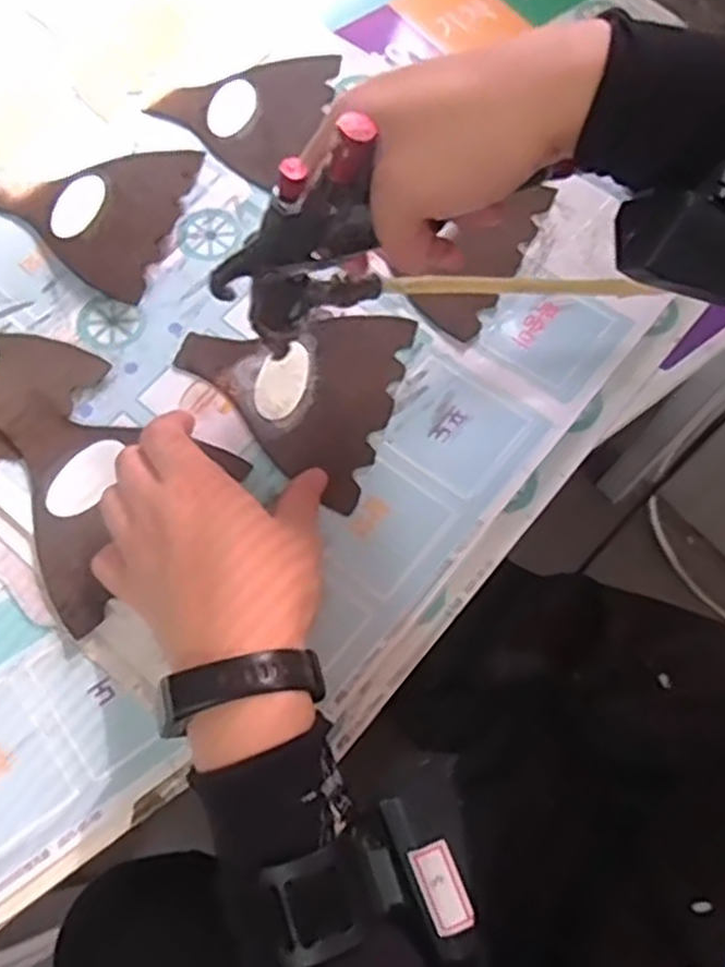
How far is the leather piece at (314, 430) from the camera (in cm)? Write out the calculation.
Edges: (173, 366), (405, 367)
Actual size ≈ 13.0 cm
Size in the image = √((405 − 173)² + (367 − 366)²) = 232 px
Focal length ≈ 820 px
Distance from the camera = focal length × actual size / size in the image = 820 × 13.0 / 232 = 45.9 cm
